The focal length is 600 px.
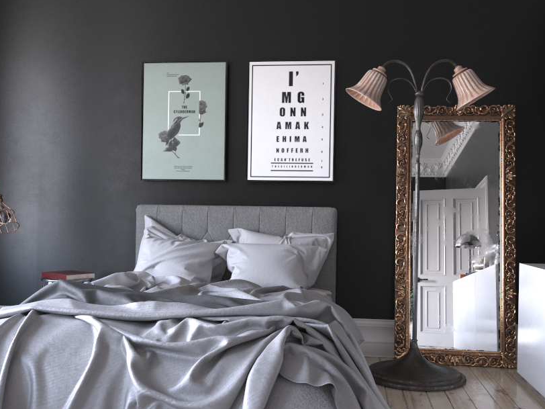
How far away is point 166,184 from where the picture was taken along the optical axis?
215 inches

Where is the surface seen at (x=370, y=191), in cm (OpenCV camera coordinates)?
(86, -12, 521)

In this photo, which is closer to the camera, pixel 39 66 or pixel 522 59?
pixel 522 59

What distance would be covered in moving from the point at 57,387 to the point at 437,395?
8.42 ft

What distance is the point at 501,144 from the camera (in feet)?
16.4

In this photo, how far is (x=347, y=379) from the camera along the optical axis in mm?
2669

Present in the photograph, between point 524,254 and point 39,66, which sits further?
point 39,66

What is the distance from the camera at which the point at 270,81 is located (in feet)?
17.4

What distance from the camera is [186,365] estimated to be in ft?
8.61

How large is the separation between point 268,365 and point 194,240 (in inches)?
107

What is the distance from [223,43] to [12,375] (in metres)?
3.61

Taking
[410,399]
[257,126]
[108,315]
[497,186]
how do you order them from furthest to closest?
[257,126]
[497,186]
[410,399]
[108,315]

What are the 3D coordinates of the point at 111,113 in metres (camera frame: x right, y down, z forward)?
(-1.49, -0.84, 5.56)

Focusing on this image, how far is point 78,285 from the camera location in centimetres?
340

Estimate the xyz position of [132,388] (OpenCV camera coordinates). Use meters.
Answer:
(-0.61, 0.80, 2.58)

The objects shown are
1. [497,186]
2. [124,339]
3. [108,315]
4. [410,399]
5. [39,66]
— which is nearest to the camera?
[124,339]

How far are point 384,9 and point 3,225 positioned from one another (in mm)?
4033

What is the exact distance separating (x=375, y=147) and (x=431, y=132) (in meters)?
0.49

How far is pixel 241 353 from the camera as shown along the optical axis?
2.62 meters

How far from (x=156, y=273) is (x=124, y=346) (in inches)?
77.5

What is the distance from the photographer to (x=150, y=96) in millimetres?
5455

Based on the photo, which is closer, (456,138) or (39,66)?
(456,138)

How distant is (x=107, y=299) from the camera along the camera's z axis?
3.26 m
